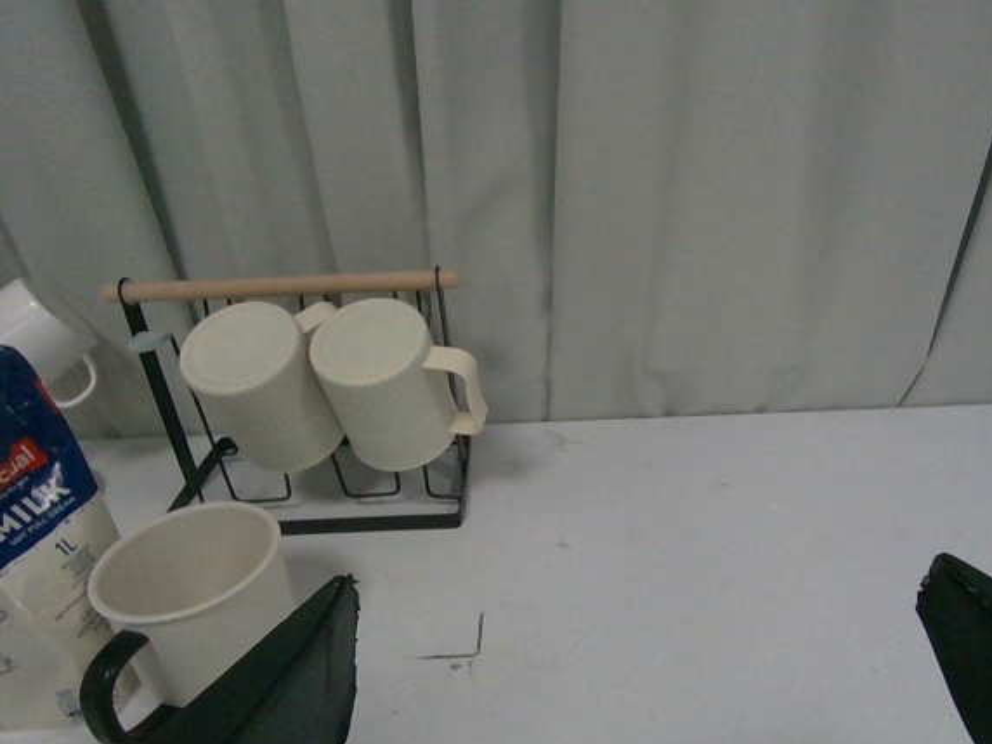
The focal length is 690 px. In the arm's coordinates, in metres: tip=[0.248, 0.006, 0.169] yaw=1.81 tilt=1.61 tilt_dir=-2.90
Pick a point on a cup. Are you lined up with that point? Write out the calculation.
Cup: pixel (245, 356)
Going straight down, the gripper lands: below the picture
Error right in the picture ≈ -0.200 m
Error up in the picture ≈ 0.309 m
Picture right, in the arm's axes = (cos(yaw), sin(yaw)) = (cos(1.81), sin(1.81)) = (-0.237, 0.972)
Picture up, in the arm's axes = (-sin(yaw), cos(yaw)) = (-0.972, -0.237)
Move = error right × picture right + error up × picture up = -0.200 × (-0.237, 0.972) + 0.309 × (-0.972, -0.237) = (-0.253, -0.268) m
New position = tip + move = (0.248, 0.006) + (-0.253, -0.268) = (-0.005, -0.262) m
Length of the move = √((-0.253)² + (-0.268)²) = 0.369 m
Lined up (within 0.02 m)? 0.369 ≥ 0.02, so no
